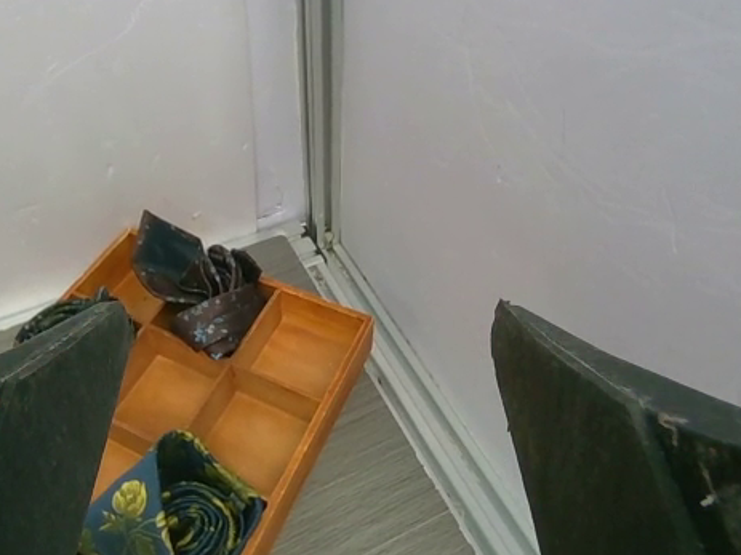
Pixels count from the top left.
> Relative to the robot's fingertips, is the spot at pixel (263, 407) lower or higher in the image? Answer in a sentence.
In the image, the spot at pixel (263, 407) appears lower than the robot's fingertips.
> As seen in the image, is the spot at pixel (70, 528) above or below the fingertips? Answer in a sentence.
In the image, the spot at pixel (70, 528) is below the fingertips.
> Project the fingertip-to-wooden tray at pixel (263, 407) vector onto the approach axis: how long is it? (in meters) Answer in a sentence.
The fingertips would draw even with the wooden tray after a forward move of 0.147 m.
